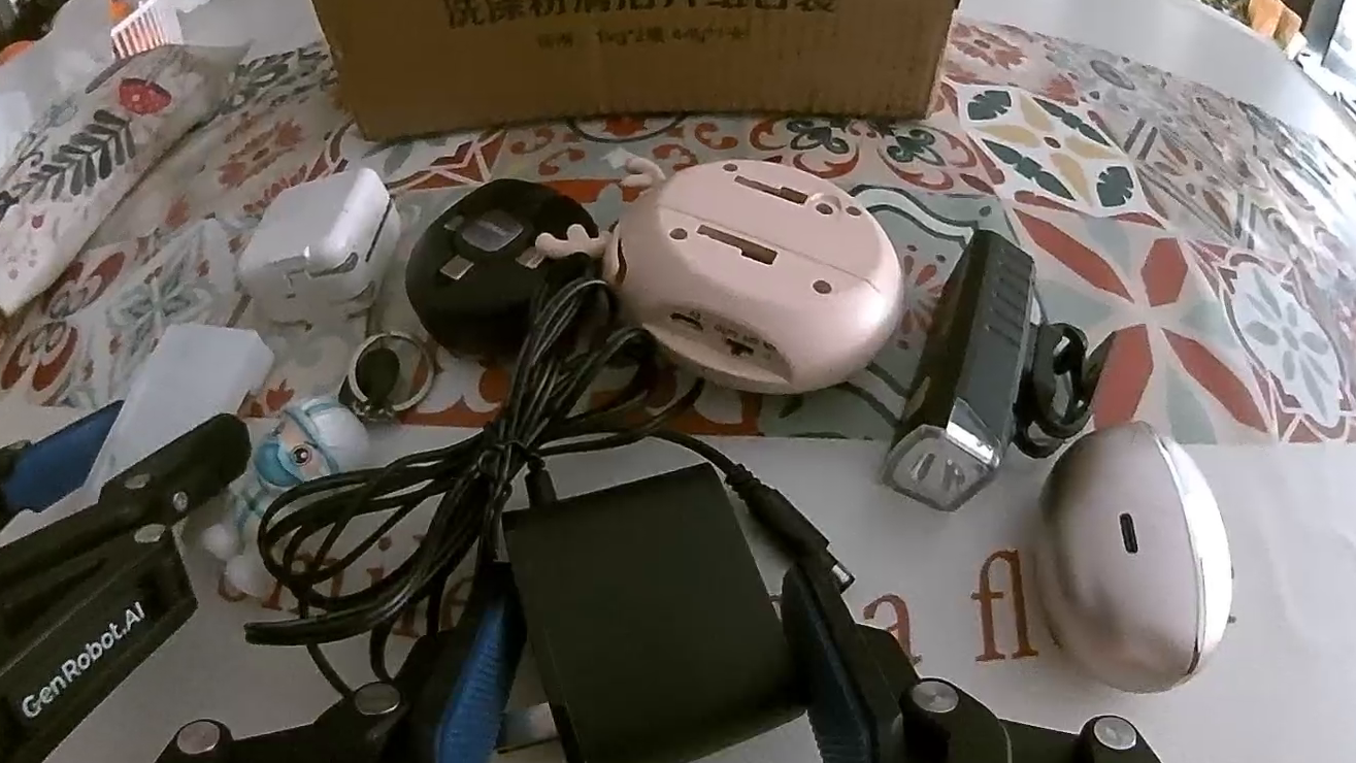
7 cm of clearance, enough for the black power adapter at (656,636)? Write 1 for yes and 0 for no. 1
